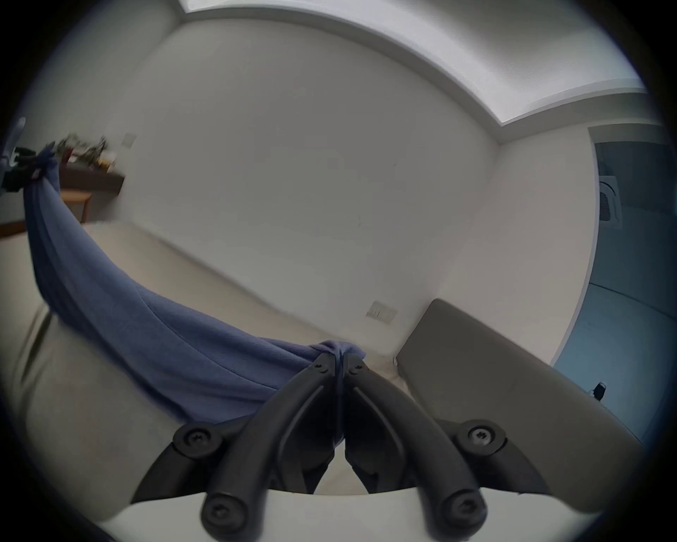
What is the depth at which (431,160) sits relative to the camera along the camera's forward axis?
1.029m

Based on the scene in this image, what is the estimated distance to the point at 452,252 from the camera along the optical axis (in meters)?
1.161

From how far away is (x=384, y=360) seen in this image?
1.152 metres

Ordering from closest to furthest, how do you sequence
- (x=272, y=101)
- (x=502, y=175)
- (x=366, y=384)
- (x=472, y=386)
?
1. (x=366, y=384)
2. (x=472, y=386)
3. (x=272, y=101)
4. (x=502, y=175)

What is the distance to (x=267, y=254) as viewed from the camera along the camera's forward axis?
3.357 ft

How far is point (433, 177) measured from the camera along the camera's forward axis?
3.451ft

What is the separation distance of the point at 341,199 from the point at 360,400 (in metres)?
1.037

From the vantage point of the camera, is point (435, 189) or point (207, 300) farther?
point (435, 189)

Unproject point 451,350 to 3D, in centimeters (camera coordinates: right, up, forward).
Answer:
(55.3, -38.6, 83.0)

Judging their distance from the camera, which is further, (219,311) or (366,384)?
(219,311)

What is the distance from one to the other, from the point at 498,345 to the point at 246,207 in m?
1.346

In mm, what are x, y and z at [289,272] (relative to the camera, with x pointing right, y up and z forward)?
(-261, -7, 1059)

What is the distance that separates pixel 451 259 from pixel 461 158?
2.301ft

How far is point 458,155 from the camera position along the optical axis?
1.042m

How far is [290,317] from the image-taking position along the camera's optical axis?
1074mm

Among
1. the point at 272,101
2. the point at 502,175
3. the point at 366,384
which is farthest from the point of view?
the point at 502,175

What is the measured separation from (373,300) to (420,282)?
318 millimetres

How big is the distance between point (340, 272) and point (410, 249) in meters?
0.429

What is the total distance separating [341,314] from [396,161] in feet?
3.086

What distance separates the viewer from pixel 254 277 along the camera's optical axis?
1.038m

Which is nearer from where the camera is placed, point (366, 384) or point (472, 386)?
point (366, 384)

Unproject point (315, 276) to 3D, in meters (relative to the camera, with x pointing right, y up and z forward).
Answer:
(-0.122, -0.026, 1.081)

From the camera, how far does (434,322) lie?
3.447 feet
